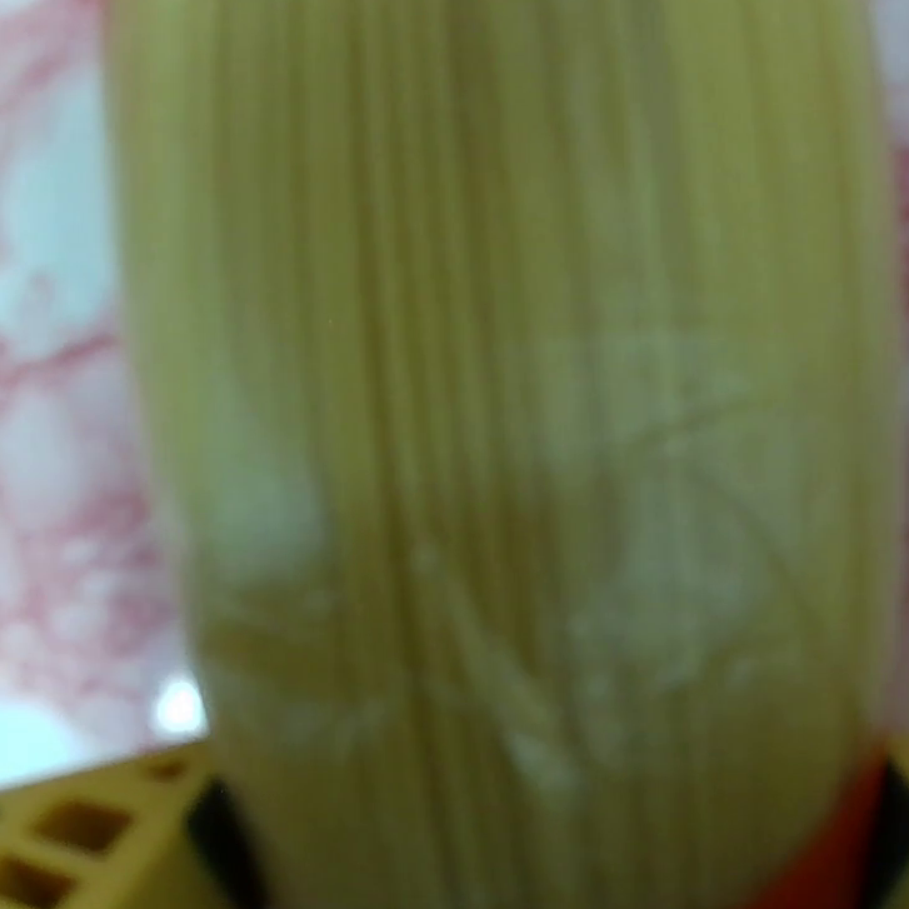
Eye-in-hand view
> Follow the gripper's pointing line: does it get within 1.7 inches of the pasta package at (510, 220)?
Nope
